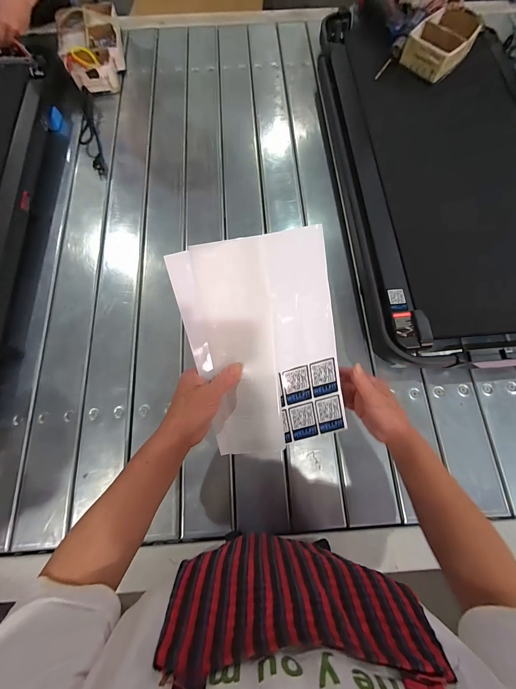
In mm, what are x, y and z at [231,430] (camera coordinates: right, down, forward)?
(-35, 114, 376)

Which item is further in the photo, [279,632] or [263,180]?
[263,180]

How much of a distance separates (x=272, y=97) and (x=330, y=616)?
1183 mm

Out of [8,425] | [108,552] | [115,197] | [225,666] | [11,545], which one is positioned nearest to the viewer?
[225,666]

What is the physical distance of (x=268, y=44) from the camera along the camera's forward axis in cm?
97.6

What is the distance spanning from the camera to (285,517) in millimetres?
521

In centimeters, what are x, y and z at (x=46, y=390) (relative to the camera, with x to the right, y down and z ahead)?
(-44.1, 9.7, 59.6)

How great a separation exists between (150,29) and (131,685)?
157.9 centimetres

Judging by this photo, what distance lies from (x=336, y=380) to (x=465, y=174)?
782 mm

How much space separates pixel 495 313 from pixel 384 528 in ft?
1.899

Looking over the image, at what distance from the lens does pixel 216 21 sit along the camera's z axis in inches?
40.66

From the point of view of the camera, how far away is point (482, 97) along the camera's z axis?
0.756 meters

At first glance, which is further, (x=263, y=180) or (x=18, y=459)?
(x=263, y=180)

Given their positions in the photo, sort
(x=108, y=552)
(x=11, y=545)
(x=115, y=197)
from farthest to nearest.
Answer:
(x=115, y=197)
(x=11, y=545)
(x=108, y=552)

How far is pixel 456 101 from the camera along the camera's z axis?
764mm

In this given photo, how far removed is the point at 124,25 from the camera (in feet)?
3.312

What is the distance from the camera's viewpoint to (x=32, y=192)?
0.715m

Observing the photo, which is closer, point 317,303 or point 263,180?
point 317,303

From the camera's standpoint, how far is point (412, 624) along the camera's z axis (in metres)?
0.212

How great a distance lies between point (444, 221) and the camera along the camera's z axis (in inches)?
32.38

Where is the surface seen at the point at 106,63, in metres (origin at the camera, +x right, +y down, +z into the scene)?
(-0.454, -0.841, 0.856)

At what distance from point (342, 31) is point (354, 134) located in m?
0.424

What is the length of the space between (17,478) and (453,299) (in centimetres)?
111.1
